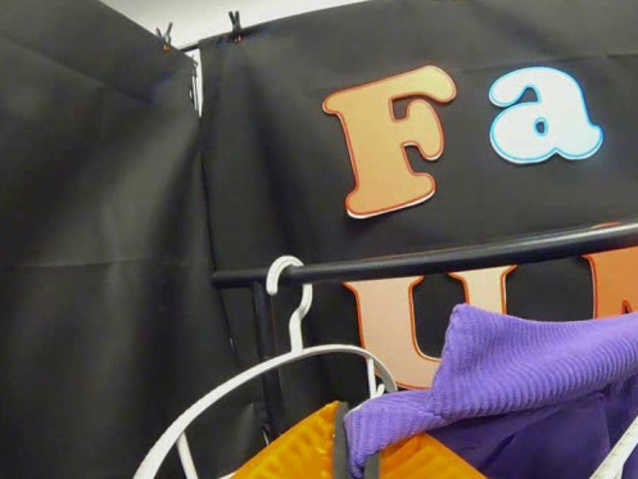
### Is distance camera to the rail at [542, 242] smaller than 5.1 in? Yes or no?
No

### Please tell me the depth of the surface at [606, 114] as seen from the camera.
25.3 in

### What depth would a depth sensor at the camera report for the surface at [384, 25]?
32.3 in

### what is distance of the surface at [35, 48] to the camera
20.2 in

### I'd like the distance from the camera to the surface at [288, 96].
33.9 in

### Going by depth from the camera, is the surface at [353, 14] the nearer one relative to the surface at [569, 198]? Yes or no?
No

